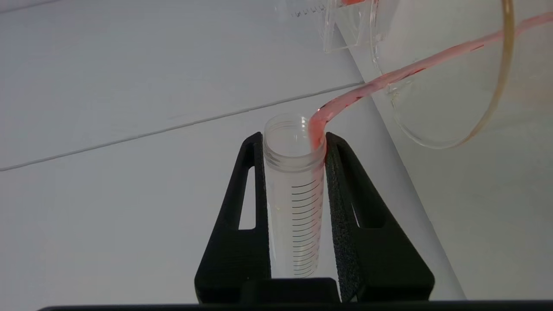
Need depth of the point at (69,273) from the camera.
0.358 m.
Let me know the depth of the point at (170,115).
0.431 m.
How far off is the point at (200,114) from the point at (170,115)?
0.048 m.
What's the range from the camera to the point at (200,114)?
0.429 m.
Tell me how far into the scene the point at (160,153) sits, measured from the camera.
0.410 m.
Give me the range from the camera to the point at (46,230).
0.380 m.
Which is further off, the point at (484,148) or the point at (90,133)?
The point at (90,133).
